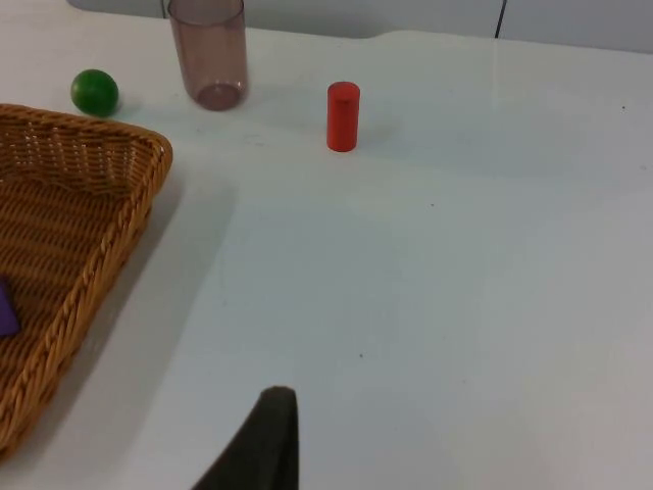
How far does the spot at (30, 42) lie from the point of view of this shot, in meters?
I'd estimate 0.708 m.
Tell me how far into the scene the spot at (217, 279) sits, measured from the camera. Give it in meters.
The depth is 0.489 m.
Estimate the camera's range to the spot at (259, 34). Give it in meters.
0.734 m or so.
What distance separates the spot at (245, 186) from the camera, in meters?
Estimated at 0.562 m.
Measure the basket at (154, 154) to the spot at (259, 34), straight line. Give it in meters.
The distance is about 0.308 m.
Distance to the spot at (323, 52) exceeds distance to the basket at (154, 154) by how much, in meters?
By about 0.218 m.
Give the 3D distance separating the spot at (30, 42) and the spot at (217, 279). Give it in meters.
Best guess: 0.421 m.
